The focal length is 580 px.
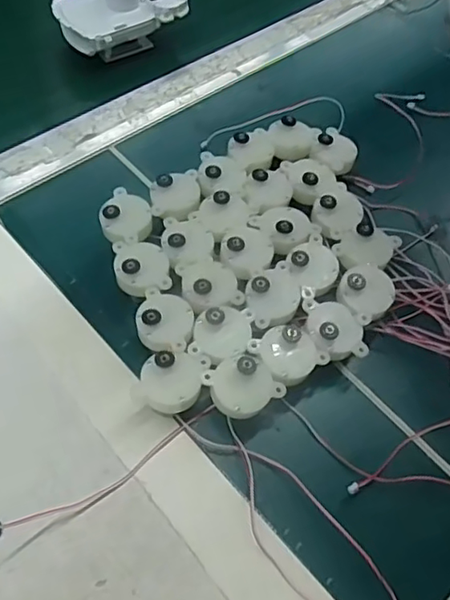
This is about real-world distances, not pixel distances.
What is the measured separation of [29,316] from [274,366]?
0.151m

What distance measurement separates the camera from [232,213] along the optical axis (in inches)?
14.38

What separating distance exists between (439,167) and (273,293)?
19.4 cm

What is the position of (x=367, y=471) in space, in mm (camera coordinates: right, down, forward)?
(75, 90, 305)

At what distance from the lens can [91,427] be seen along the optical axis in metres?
0.311

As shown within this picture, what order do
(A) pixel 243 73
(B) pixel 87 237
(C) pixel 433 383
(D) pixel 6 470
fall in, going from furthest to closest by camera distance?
(A) pixel 243 73, (B) pixel 87 237, (C) pixel 433 383, (D) pixel 6 470

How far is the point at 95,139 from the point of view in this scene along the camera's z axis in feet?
1.386

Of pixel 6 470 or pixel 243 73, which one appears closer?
pixel 6 470

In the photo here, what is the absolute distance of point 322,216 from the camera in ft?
1.206

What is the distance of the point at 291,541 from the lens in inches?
11.46

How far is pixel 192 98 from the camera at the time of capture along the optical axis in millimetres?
457

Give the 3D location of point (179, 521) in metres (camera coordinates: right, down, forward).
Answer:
(-0.023, 0.110, 0.287)

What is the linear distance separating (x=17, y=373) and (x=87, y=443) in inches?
2.41

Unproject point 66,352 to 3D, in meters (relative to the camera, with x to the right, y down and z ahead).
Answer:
(-0.092, 0.030, 0.334)

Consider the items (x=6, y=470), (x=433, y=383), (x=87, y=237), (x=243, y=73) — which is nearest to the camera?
(x=6, y=470)

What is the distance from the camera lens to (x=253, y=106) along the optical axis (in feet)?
1.510

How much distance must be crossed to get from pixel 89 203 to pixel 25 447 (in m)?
0.170

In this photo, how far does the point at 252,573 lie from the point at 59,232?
0.236 metres

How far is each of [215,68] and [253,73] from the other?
0.032 metres

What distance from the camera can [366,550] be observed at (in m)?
0.282

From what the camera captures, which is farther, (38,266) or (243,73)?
(243,73)

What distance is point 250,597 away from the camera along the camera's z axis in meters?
0.272

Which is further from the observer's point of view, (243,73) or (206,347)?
(243,73)
